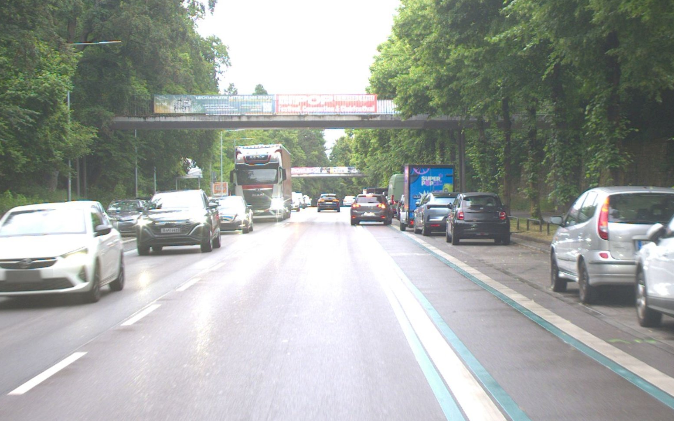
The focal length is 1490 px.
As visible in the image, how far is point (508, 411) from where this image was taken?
10.5 m

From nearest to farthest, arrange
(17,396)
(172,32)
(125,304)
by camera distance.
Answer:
(17,396) < (125,304) < (172,32)

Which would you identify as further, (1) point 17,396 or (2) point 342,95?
(2) point 342,95

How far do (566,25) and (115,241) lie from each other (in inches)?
692

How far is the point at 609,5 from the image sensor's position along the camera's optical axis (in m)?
33.8

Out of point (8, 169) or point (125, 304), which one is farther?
point (8, 169)

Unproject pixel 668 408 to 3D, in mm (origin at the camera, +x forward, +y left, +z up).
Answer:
(10531, -2341, -1391)

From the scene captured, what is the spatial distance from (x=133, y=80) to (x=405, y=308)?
52.7 m

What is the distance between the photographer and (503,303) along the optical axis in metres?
20.4

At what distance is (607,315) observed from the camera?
748 inches

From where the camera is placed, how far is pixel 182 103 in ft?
243

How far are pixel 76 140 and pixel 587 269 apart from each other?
37.8 metres

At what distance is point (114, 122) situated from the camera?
68.9 meters

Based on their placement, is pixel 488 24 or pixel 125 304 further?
pixel 488 24

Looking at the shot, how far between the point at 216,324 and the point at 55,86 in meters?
36.6

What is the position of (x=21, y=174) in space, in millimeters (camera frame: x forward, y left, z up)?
(63138, 13314, 1526)

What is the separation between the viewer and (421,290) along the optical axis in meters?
23.2

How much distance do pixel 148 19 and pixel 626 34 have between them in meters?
34.1

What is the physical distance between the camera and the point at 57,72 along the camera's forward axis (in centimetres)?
5518

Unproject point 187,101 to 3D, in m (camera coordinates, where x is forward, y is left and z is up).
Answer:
(74.22, 7.41, 5.38)

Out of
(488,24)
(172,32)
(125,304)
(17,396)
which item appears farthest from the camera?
(172,32)

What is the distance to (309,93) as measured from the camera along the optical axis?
74182mm

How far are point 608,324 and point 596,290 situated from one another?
113 inches
